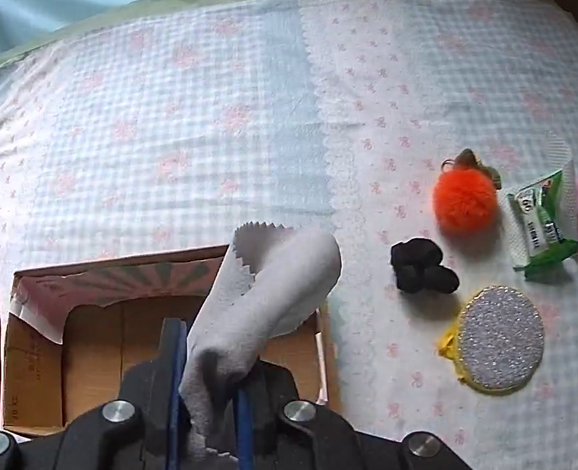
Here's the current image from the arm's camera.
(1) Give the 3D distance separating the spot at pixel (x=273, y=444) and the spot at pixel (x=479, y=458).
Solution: That's roughly 372 millimeters.
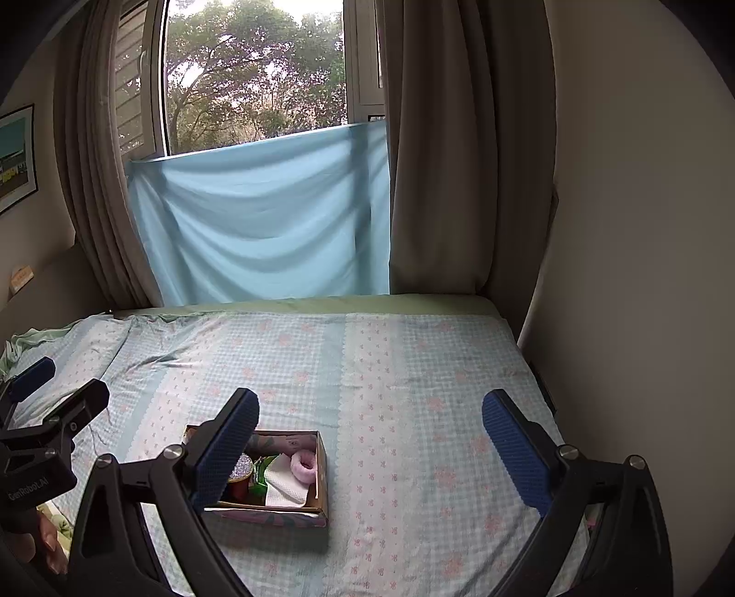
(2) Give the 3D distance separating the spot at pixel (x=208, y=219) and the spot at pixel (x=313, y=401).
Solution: That's roughly 945 millimeters.
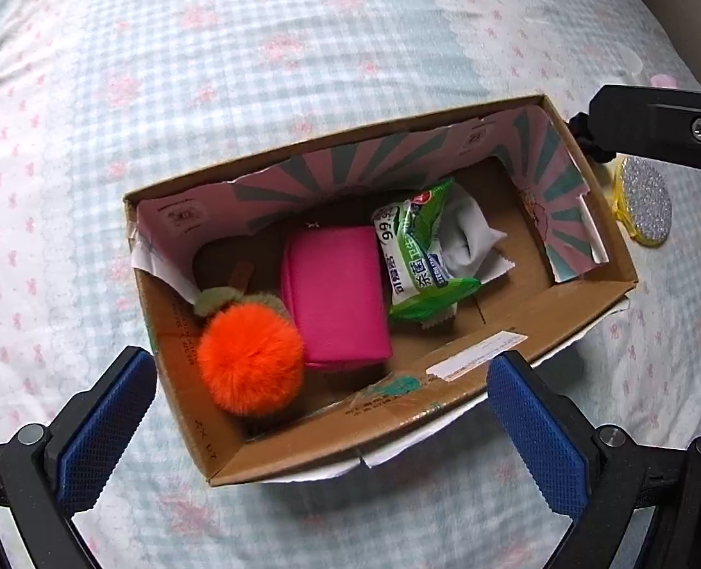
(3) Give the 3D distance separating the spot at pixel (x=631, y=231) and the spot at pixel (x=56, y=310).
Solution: That's roughly 580 millimeters.
